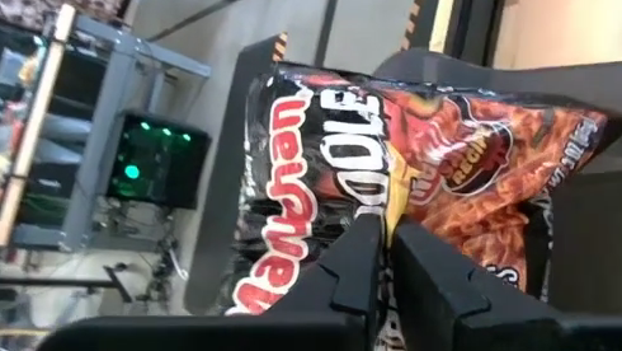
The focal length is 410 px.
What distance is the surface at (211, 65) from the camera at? About 2.88 meters
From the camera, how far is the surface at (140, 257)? About 3.24 meters
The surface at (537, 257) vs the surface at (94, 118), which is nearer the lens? The surface at (537, 257)
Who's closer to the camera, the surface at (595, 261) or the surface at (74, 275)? The surface at (595, 261)
